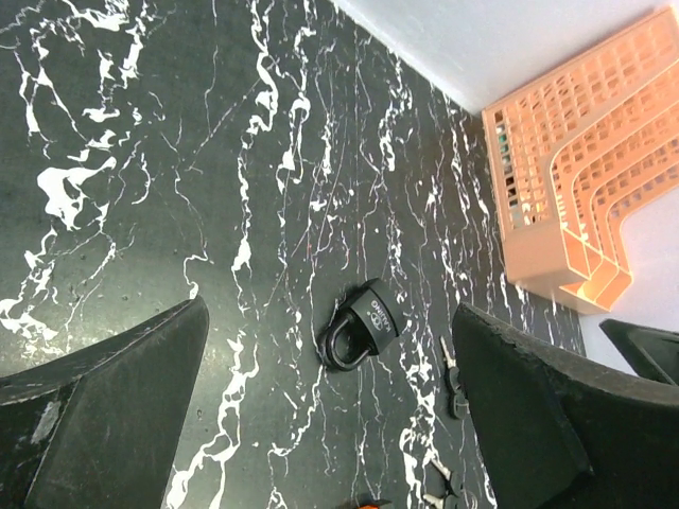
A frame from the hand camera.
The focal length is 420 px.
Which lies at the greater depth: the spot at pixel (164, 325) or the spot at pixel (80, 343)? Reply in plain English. The spot at pixel (80, 343) is the more distant one.
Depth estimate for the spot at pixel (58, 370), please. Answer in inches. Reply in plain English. 3.2 inches from the camera.
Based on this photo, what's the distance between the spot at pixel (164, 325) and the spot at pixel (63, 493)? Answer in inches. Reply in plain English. ~1.9 inches
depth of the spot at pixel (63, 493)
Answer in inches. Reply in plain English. It's 2.9 inches away.
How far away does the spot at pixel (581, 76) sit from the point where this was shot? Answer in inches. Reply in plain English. About 24.1 inches from the camera.
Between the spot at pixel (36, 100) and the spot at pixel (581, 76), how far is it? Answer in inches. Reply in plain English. About 26.8 inches, straight-line.
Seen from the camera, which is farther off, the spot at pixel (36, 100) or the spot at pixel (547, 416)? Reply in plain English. I think the spot at pixel (36, 100).
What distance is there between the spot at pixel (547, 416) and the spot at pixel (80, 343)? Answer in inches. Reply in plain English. That's roughly 9.5 inches.
